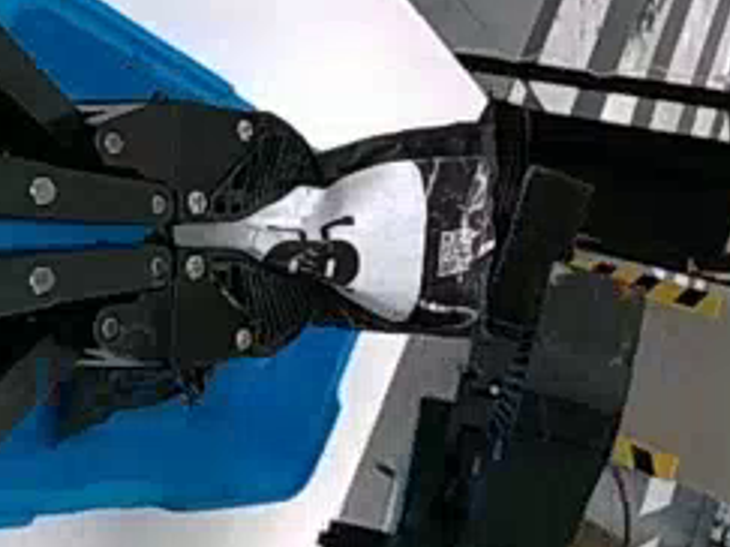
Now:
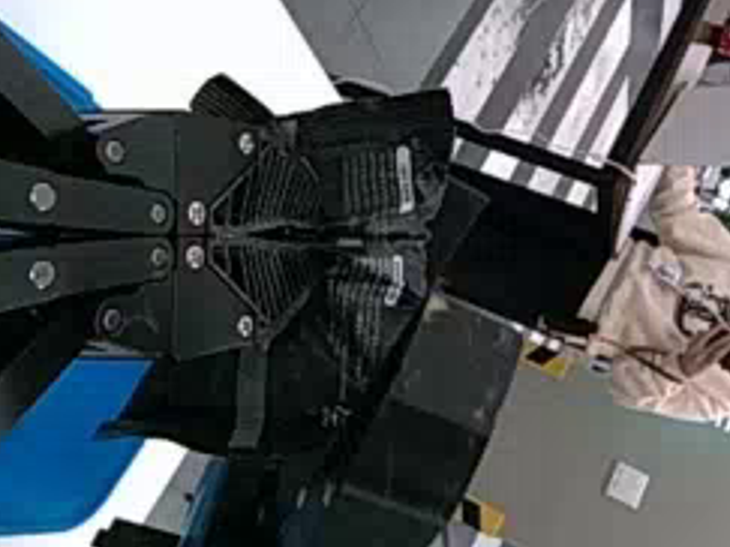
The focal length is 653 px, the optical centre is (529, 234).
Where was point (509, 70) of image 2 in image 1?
[611, 14]
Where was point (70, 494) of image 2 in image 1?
[284, 466]
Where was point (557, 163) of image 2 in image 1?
[678, 94]
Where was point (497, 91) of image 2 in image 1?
[602, 37]
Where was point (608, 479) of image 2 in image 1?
out of view
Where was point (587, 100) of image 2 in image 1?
[697, 26]
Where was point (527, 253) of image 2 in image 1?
[661, 195]
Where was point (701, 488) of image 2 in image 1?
out of view
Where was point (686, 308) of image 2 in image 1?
out of view
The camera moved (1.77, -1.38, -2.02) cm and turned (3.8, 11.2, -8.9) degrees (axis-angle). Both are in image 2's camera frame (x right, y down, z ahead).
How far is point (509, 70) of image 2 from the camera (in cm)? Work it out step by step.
Match in image 1: (611, 14)
Lens distortion: small
Without the rotation = (611, 14) rotated by (-3.8, -11.2, 8.9) degrees = (512, 68)
Parallax in x = 512 - 509 = 3 px, too small to triangulate
Estimated depth ≈ 308.6 cm
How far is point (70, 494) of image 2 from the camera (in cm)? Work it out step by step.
Match in image 1: (284, 466)
Lens distortion: small
Without the rotation = (284, 466) rotated by (-3.8, -11.2, 8.9) degrees = (73, 487)
Parallax in y = 487 - 494 = -7 px, too small to triangulate
Estimated depth ≈ 42.5 cm
